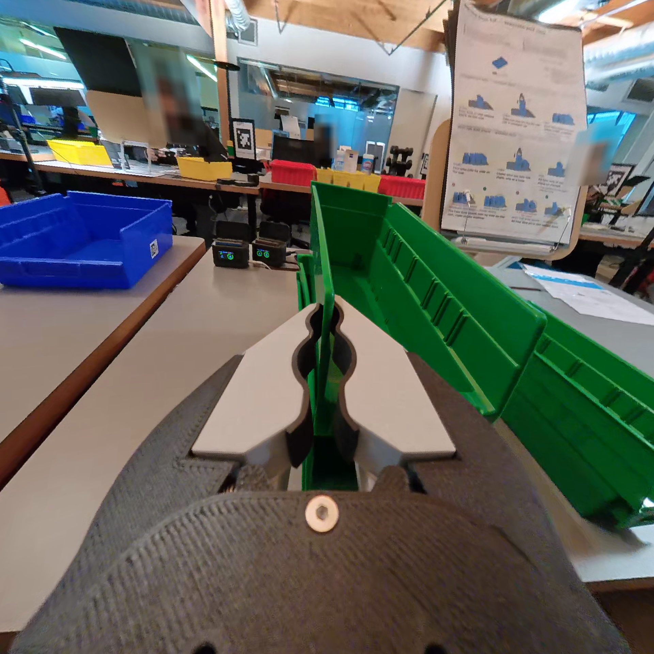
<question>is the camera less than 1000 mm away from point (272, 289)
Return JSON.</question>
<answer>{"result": true}</answer>
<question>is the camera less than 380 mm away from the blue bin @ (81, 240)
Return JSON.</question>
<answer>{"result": false}</answer>
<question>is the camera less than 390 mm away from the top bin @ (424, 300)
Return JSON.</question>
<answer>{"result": true}</answer>
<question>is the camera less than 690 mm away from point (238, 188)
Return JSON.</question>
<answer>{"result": false}</answer>
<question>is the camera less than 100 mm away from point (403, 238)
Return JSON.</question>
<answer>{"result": false}</answer>
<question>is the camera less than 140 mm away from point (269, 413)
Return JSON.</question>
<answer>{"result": true}</answer>
